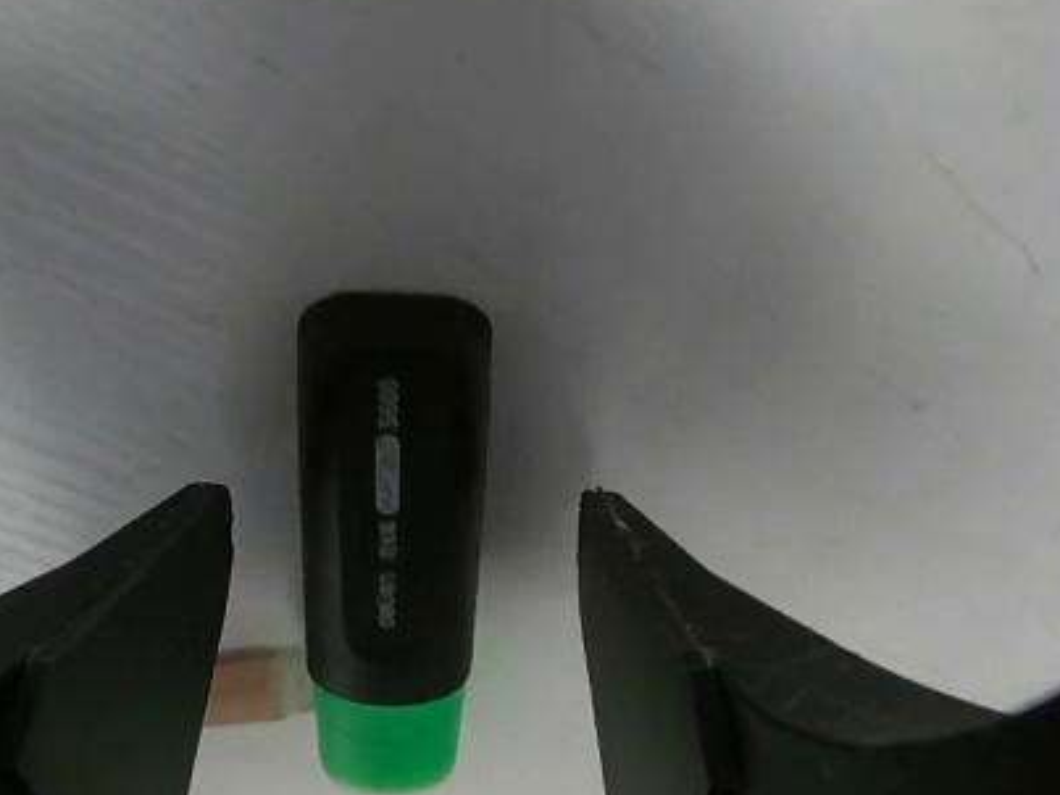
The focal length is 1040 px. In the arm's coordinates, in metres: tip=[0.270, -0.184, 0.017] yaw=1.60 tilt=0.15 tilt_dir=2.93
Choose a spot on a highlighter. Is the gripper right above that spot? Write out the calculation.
Highlighter: pixel (393, 364)
Where the gripper would land: (398, 510)
Error right in the picture ≈ 0.001 m
Error up in the picture ≈ 0.030 m
Picture right, in the arm's axes = (cos(yaw), sin(yaw)) = (cos(1.60), sin(1.60)) = (-0.029, 1.000)
Picture up, in the arm's axes = (-sin(yaw), cos(yaw)) = (-1.000, -0.029)
Move = error right * picture right + error up * picture up = 0.001 * (-0.029, 1.000) + 0.030 * (-1.000, -0.029) = (-0.030, 0.000) m
Goal = tip + move = (0.270, -0.184) + (-0.030, 0.000) = (0.240, -0.184) m
Length of the move = sqrt((-0.030)^2 + 0.000^2) = 0.030 m
Lined up (within 0.02 m)? 0.030 >= 0.02, so no
